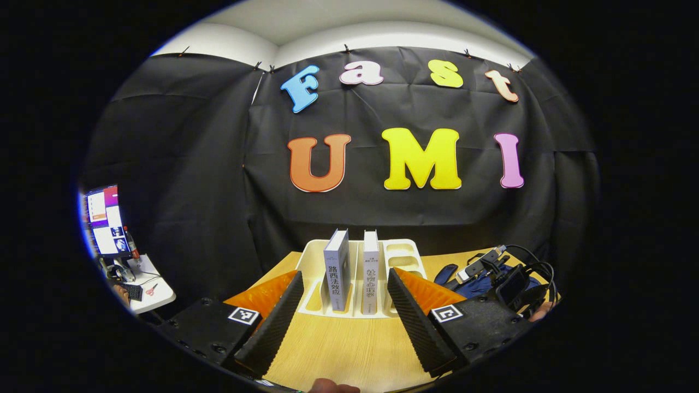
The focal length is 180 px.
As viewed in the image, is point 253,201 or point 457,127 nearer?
point 457,127

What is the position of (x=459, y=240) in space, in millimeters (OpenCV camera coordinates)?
(526, 223, 688)

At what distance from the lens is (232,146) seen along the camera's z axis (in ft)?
2.264

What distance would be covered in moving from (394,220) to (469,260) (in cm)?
41.0

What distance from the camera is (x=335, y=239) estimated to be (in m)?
0.423

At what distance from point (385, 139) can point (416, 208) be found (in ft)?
1.176

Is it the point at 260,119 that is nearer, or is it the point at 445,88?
the point at 445,88

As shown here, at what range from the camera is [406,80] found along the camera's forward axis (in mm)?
649

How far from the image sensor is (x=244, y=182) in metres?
0.771

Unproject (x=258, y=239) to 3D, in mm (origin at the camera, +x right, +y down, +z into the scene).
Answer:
(-476, 241, 810)

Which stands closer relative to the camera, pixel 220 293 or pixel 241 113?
pixel 220 293

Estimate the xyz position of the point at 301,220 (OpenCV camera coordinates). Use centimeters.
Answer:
(-21.8, 11.2, 77.9)

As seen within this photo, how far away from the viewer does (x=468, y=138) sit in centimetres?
62.4

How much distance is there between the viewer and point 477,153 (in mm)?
623

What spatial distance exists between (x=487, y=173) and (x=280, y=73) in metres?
1.302

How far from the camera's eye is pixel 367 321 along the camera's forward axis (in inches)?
13.46

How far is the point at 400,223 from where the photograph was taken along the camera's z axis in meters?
0.713

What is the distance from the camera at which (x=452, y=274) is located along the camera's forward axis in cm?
52.6

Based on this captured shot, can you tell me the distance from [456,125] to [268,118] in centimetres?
92.1

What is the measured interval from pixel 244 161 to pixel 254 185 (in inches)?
6.28

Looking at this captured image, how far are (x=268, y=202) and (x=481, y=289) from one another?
0.959m
